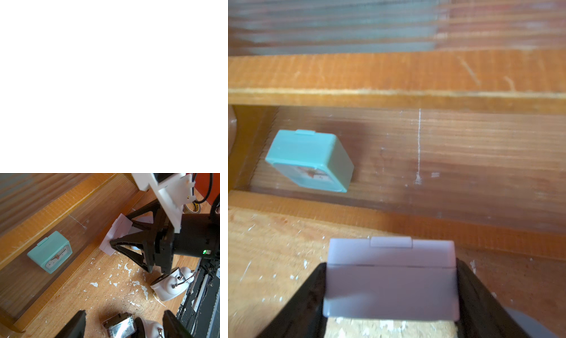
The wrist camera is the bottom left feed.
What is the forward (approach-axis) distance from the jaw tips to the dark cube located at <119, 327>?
2.8 inches
